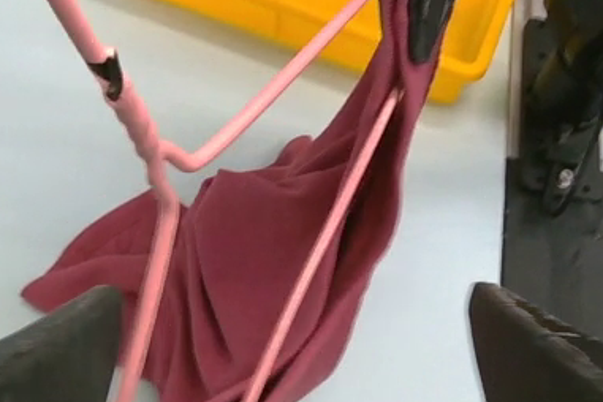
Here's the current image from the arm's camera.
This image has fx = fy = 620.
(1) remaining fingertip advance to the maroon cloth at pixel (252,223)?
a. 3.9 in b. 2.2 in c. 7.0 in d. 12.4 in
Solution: c
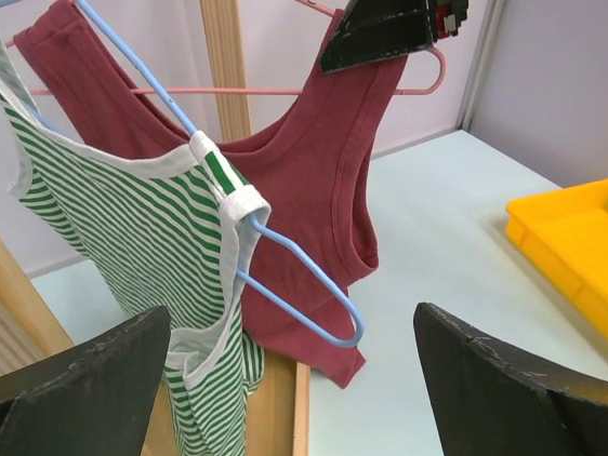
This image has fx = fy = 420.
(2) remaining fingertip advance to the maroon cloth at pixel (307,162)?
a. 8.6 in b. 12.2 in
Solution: a
